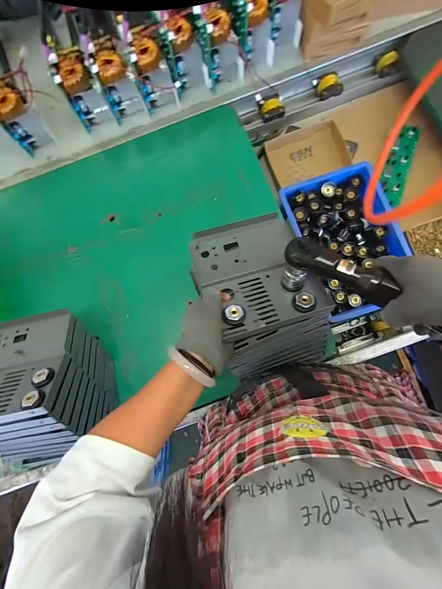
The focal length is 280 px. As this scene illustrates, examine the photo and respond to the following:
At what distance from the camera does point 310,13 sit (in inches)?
22.05

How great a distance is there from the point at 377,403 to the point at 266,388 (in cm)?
15.7

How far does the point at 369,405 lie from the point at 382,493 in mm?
69

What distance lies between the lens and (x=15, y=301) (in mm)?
579

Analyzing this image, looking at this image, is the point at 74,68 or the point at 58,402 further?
the point at 74,68

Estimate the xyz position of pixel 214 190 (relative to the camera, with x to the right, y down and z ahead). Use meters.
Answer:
(-0.015, -0.227, 0.608)

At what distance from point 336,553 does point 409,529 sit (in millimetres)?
48

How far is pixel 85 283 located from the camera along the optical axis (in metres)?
0.59

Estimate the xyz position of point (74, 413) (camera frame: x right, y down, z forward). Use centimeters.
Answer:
(-21.4, 17.5, 40.9)

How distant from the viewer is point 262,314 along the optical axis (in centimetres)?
36.6

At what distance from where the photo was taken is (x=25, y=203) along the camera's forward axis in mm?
629

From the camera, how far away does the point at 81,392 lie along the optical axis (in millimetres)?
435

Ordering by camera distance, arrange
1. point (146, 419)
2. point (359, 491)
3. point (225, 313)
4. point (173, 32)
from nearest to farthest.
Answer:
point (359, 491), point (146, 419), point (225, 313), point (173, 32)

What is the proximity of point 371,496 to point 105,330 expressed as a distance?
509 mm

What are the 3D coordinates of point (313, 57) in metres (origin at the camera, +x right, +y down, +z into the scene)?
(0.209, -0.540, 0.637)

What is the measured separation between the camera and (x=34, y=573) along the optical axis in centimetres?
20.3

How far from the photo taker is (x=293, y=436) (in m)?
0.21

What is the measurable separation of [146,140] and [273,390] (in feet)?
2.06

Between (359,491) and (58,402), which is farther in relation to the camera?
(58,402)

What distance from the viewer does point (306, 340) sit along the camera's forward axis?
42.0cm

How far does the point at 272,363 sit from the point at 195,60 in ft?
2.16

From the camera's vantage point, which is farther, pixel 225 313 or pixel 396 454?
pixel 225 313

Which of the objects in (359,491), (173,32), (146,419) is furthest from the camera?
(173,32)
